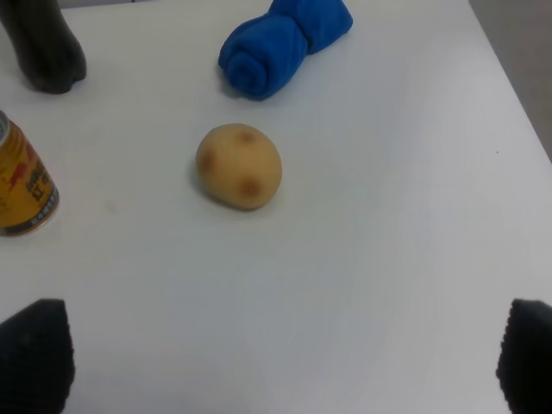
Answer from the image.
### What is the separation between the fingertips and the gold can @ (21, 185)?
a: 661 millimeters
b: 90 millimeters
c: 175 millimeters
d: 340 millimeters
d

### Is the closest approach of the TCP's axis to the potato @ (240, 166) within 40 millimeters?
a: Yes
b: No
b

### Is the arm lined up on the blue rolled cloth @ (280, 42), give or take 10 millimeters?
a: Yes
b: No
b

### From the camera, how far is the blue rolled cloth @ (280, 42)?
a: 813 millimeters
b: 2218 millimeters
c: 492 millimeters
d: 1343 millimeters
c

